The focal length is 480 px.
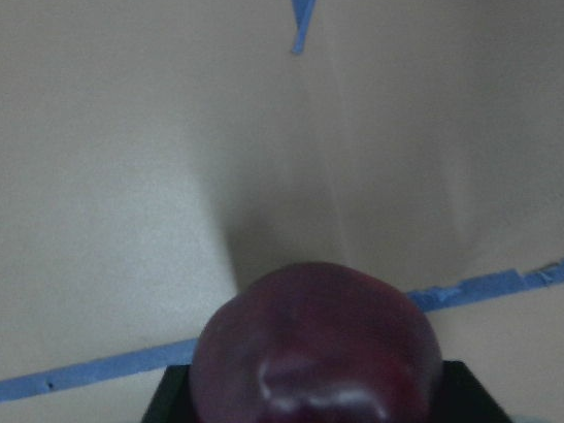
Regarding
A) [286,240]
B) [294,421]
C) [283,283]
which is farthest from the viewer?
[286,240]

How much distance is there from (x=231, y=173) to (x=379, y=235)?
2.30 inches

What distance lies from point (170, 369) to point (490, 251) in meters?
0.118

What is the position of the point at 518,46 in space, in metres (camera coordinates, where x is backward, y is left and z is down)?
(-0.158, -0.078, -0.054)

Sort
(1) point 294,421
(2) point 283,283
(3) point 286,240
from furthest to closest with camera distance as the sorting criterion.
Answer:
(3) point 286,240, (2) point 283,283, (1) point 294,421

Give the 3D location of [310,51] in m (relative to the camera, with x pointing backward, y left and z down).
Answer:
(-0.161, -0.010, -0.054)

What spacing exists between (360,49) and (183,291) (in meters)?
0.109

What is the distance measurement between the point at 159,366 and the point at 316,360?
0.087 meters

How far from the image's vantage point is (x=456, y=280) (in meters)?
0.178

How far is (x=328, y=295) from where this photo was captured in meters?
0.146

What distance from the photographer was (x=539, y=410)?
18.9cm

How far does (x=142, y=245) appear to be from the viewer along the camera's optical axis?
0.180m

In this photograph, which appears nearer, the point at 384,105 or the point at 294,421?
the point at 294,421

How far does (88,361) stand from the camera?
0.632ft

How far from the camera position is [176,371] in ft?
0.471

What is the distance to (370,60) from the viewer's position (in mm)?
161

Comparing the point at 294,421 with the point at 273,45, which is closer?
the point at 294,421

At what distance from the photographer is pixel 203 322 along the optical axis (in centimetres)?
18.6

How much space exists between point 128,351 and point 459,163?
14.5cm

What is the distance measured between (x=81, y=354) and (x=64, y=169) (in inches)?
2.94

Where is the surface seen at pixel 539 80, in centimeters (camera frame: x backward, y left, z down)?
(-16.0, -8.6, -4.4)

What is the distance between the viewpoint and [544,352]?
0.602 ft
